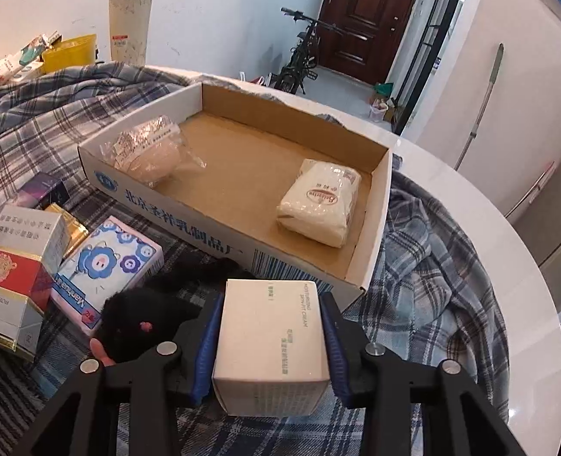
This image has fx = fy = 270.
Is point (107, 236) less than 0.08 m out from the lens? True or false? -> false
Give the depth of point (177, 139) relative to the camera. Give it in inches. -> Its depth is about 7.3 in.
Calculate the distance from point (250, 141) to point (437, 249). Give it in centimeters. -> Straight line: 21.9 cm.
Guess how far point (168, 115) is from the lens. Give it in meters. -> The camera is 0.259 m from point (168, 115).
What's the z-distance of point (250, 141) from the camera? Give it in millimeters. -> I'd say 279 mm.
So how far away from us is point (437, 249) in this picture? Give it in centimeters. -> Around 21.2 cm.
